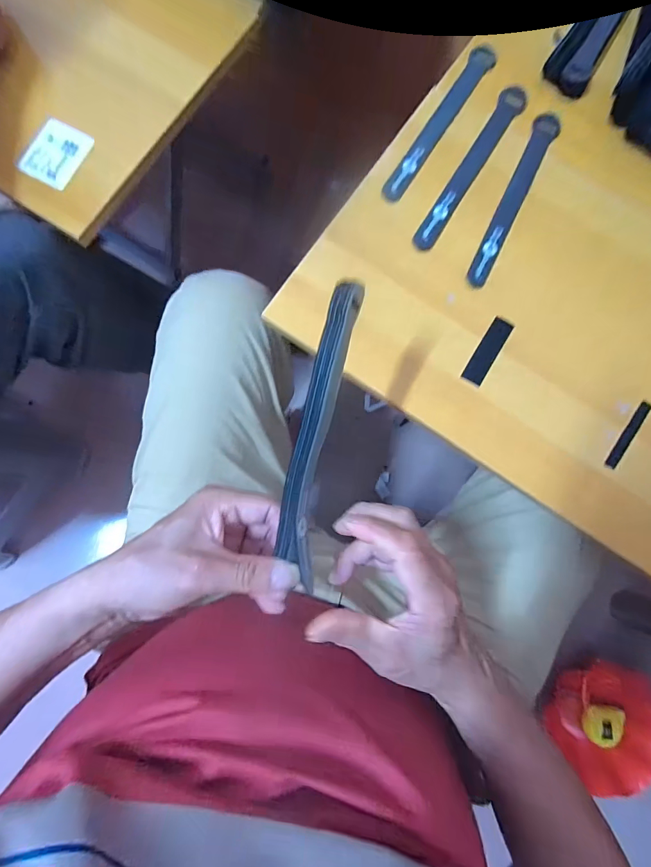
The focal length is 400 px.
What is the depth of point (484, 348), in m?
0.358
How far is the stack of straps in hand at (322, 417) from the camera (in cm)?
25.1
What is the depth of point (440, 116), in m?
0.386
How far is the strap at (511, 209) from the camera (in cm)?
37.5
